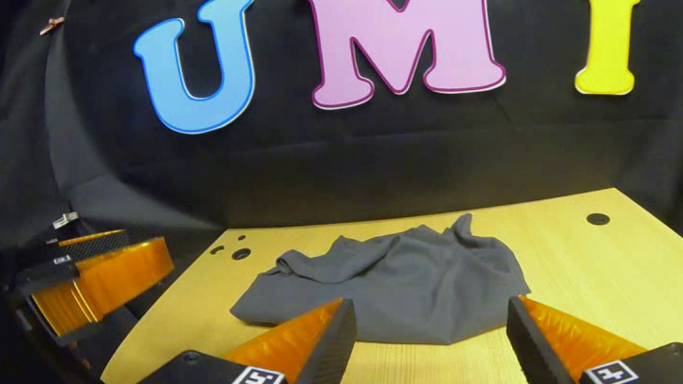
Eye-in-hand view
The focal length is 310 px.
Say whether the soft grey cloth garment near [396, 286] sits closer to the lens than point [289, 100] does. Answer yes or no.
Yes.
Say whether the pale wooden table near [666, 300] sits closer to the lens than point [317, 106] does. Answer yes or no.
Yes.
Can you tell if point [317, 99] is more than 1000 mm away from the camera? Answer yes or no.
No.
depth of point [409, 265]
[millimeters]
Approx. 519 mm.
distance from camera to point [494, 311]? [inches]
Approx. 13.8 in.
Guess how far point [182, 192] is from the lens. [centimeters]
Approx. 77.8 cm.
